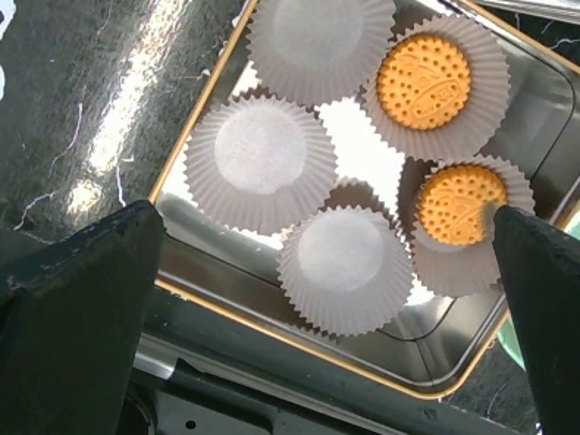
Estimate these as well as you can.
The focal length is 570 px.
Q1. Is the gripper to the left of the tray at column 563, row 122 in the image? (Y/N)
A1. Y.

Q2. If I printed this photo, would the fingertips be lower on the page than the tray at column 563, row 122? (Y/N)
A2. Y.

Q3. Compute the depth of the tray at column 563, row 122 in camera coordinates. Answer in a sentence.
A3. From the lens, the tray at column 563, row 122 is about 31.9 cm away.

